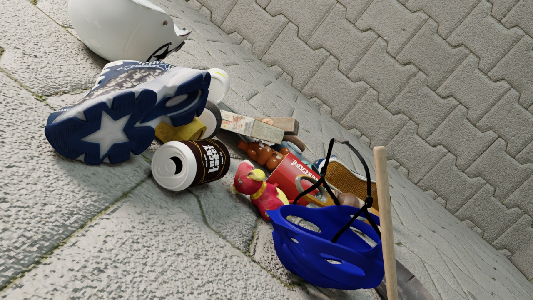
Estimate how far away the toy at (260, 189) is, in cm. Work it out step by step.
Edge pixels: (241, 162), (288, 204)
Real size: about 11.5 cm
Size in the image = sqrt((288 - 241)^2 + (204 - 162)^2) = 63 px
Focal length: about 380 px
Depth = focal length * real size / size in the image = 380 * 11.5 / 63 = 69.4 cm
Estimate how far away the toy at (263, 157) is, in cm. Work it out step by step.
Edge pixels: (240, 140), (278, 165)
Real size: about 10.6 cm
Size in the image = sqrt((278 - 240)^2 + (165 - 140)^2) = 45 px
Depth = focal length * real size / size in the image = 380 * 10.6 / 45 = 89.5 cm
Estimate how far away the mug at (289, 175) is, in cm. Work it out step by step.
Edge pixels: (272, 172), (308, 202)
Real size: about 10.0 cm
Size in the image = sqrt((308 - 272)^2 + (202 - 172)^2) = 47 px
Depth = focal length * real size / size in the image = 380 * 10.0 / 47 = 80.9 cm
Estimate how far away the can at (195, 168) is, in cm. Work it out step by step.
Edge pixels: (151, 167), (230, 162)
Real size: about 12.2 cm
Size in the image = sqrt((230 - 151)^2 + (167 - 162)^2) = 79 px
Depth = focal length * real size / size in the image = 380 * 12.2 / 79 = 58.7 cm
